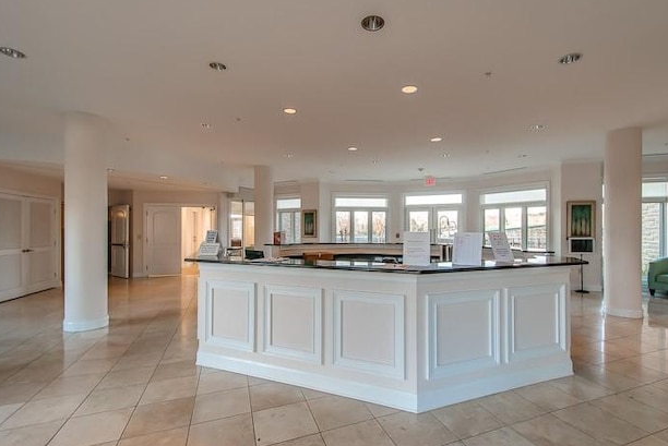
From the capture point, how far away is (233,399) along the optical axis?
278 cm

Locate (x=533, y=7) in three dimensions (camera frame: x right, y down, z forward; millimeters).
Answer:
(1308, -1418, 2374)

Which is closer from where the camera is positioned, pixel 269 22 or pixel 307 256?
pixel 269 22

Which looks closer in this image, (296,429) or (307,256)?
(296,429)

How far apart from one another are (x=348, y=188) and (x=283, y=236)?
3.48m

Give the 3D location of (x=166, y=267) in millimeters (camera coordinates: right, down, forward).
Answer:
(-4624, 1237, 10086)

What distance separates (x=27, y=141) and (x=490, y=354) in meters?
6.82

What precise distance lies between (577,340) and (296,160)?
18.5 feet

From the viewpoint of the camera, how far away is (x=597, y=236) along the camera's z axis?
301 inches

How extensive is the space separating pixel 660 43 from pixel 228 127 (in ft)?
15.3

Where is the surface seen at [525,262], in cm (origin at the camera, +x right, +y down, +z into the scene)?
(169, 35, 317)

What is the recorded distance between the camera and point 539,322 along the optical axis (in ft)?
10.1

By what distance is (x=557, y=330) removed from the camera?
10.3ft

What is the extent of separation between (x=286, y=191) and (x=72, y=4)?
8879 mm

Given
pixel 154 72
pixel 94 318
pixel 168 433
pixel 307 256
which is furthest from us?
pixel 307 256

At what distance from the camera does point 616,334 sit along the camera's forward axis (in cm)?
442

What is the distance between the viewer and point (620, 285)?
5.30 metres

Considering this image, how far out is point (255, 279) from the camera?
10.6 feet

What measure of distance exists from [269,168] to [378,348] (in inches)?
240

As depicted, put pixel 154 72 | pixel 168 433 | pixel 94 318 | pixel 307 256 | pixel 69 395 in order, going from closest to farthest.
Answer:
pixel 168 433
pixel 69 395
pixel 154 72
pixel 94 318
pixel 307 256

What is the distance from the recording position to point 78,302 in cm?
466

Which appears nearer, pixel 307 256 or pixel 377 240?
pixel 307 256

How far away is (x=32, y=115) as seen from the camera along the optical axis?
4.60 meters
